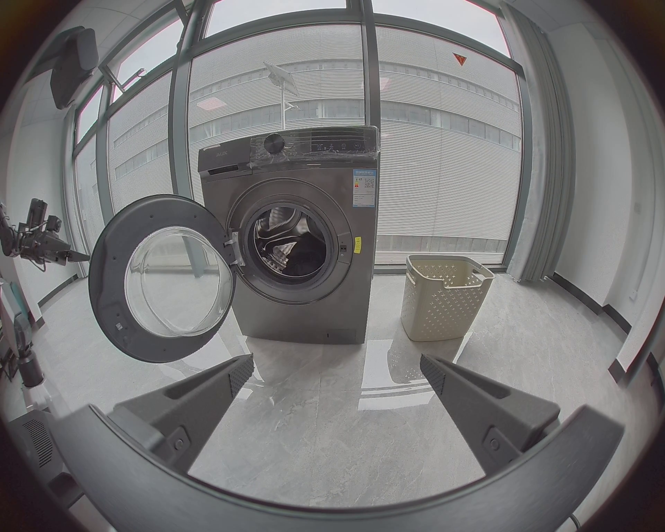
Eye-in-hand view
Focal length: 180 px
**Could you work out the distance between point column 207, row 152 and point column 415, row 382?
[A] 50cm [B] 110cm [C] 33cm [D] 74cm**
[B] 110cm

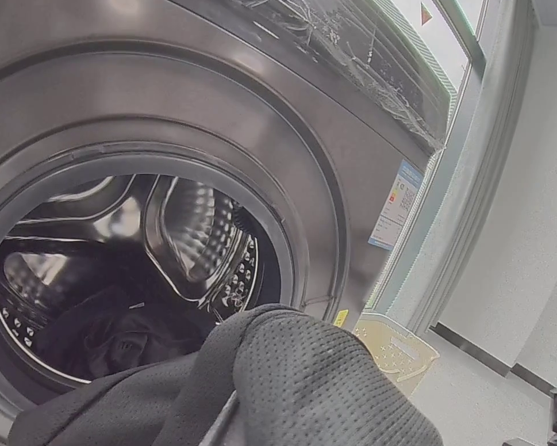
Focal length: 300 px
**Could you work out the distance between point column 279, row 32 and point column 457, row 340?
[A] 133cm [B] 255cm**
[B] 255cm

